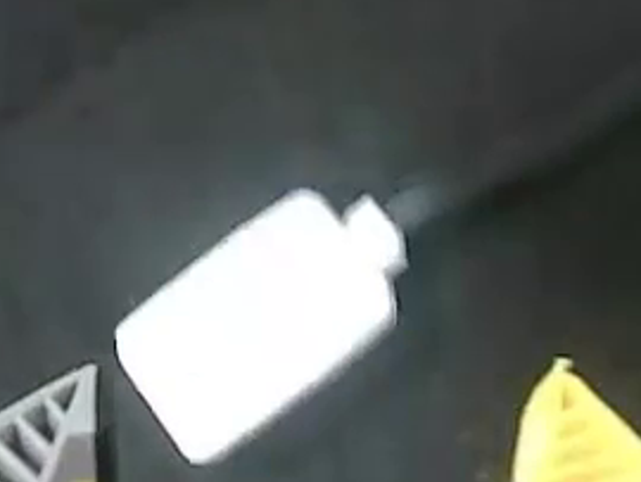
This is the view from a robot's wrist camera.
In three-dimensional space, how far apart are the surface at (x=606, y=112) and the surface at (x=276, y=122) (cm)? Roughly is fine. 6 cm
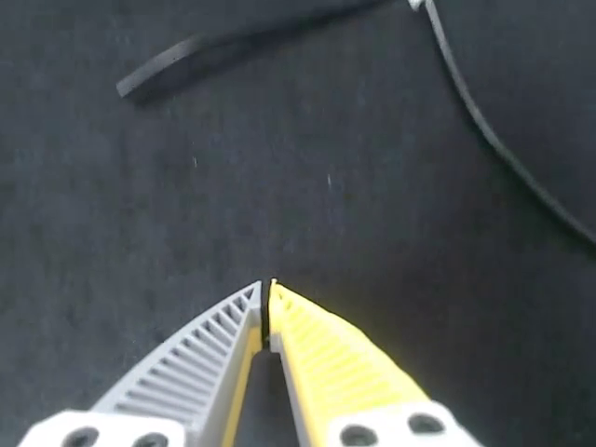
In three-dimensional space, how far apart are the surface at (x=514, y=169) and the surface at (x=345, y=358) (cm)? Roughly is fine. 9 cm
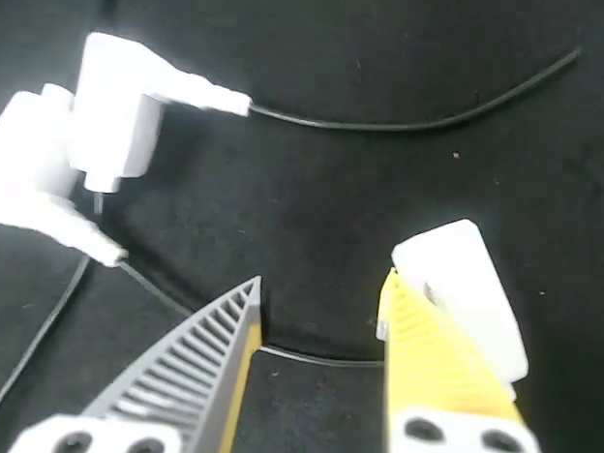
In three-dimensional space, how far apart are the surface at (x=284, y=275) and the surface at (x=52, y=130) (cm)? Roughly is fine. 10 cm
